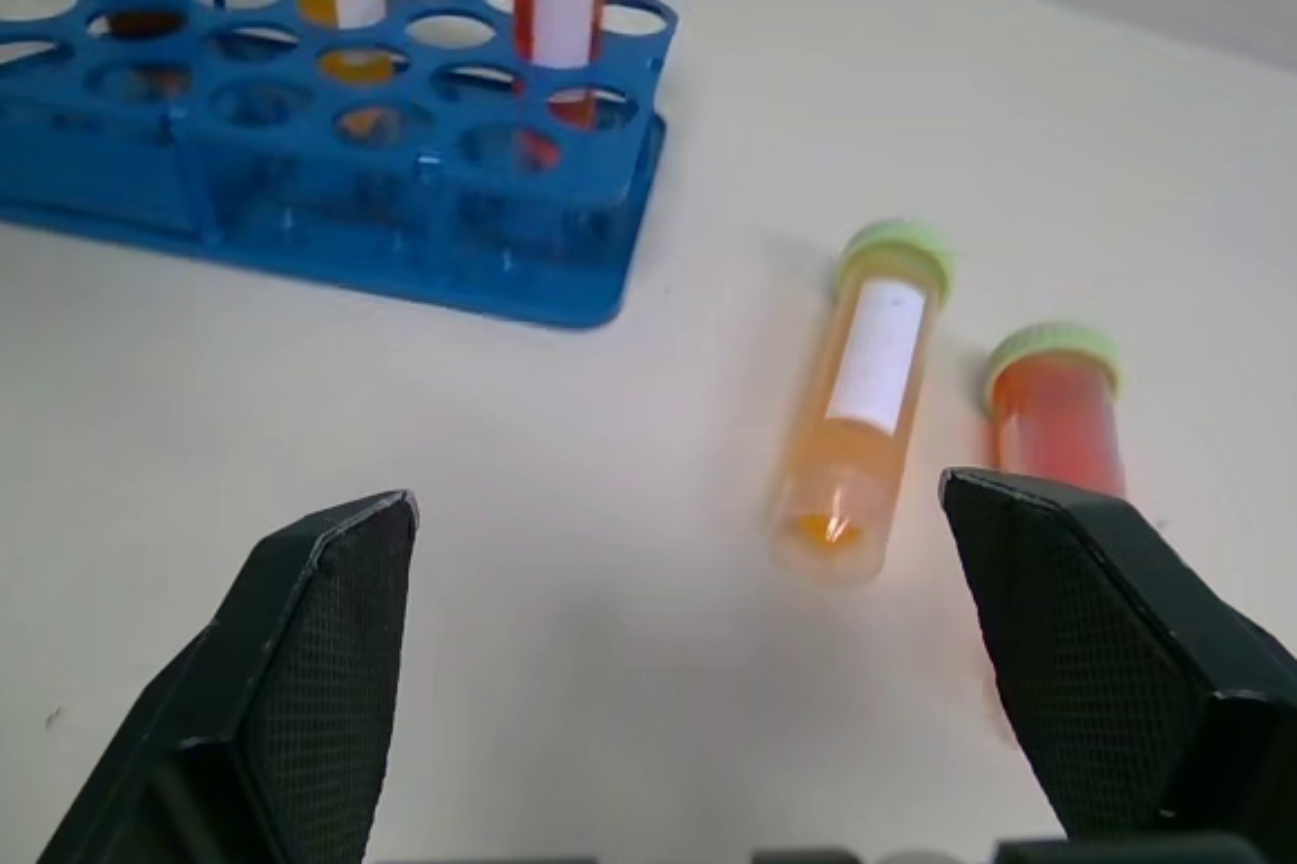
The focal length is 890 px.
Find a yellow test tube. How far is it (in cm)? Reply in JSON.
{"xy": [840, 476], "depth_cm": 21.2}
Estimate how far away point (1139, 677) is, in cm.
6.8
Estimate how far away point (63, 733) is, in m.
0.174
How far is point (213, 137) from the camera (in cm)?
24.3
